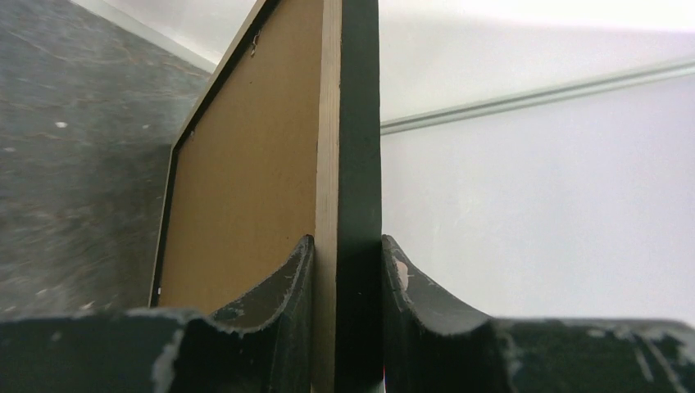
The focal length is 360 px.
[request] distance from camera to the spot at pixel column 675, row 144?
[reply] Close to 671 mm.
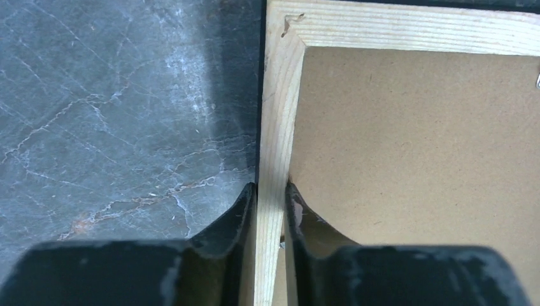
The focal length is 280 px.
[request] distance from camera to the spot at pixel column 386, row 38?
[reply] Close to 109 mm.
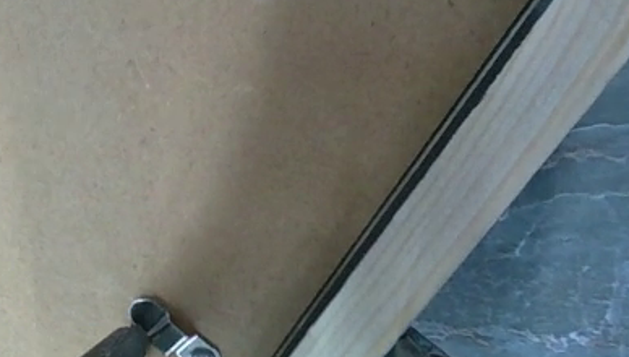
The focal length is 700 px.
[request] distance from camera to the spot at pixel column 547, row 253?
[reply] Close to 145 mm.
